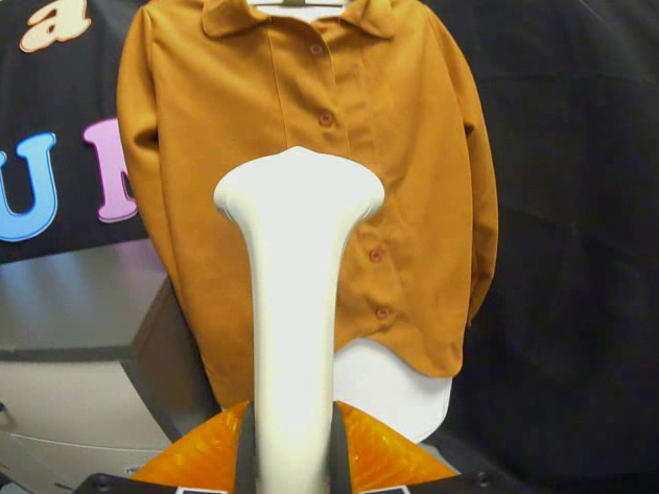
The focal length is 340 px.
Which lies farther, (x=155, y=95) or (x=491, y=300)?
(x=491, y=300)

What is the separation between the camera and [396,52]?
1.140 feet

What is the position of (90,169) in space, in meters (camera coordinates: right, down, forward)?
(-0.608, -0.240, 0.706)

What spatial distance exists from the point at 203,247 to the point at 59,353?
0.624ft

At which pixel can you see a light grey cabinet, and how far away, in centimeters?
[38,362], 19.7 centimeters

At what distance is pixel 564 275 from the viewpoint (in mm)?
646

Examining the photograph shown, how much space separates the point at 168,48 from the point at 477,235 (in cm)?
48.7

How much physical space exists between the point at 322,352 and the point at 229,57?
0.350 metres

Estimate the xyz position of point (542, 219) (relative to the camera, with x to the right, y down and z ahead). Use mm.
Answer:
(501, -77, 688)

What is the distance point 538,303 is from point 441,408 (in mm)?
432

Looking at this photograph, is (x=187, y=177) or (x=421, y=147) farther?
(x=421, y=147)

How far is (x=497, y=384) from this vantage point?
84.9cm

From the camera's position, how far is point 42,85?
563 millimetres

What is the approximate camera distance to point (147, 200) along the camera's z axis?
0.318 m

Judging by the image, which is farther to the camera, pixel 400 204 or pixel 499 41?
pixel 499 41

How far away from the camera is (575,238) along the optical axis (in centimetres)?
60.8

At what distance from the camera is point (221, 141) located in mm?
327

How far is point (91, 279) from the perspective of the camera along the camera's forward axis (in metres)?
0.339
